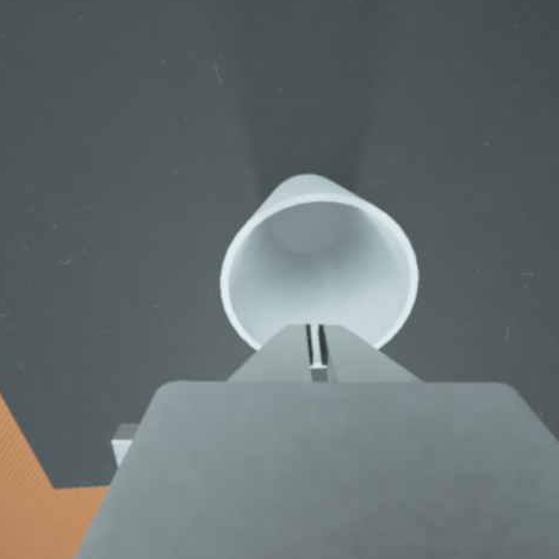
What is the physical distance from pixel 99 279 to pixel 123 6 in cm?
18.2

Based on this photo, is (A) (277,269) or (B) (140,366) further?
(B) (140,366)

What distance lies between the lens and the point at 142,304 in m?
0.293

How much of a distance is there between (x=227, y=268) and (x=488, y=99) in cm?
20.0

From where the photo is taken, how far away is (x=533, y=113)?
0.222 meters

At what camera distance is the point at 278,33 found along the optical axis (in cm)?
20.7

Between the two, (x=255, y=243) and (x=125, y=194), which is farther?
(x=125, y=194)

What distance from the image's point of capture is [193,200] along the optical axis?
0.831 feet

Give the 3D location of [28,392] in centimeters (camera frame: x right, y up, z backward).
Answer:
(-22.8, -10.2, -33.7)

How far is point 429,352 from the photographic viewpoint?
0.307 meters

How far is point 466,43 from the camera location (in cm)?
20.6

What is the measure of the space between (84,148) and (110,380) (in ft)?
0.655

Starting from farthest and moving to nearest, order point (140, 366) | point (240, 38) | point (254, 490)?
point (140, 366)
point (240, 38)
point (254, 490)

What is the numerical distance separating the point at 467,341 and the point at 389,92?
21.0 centimetres

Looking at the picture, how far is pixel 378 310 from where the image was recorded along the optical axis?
180mm

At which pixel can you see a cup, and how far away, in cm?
(318, 266), 24.8 cm

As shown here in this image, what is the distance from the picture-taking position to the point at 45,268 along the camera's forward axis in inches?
11.03

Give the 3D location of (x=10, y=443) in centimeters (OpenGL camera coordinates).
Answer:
(-95.3, -58.1, -132.3)
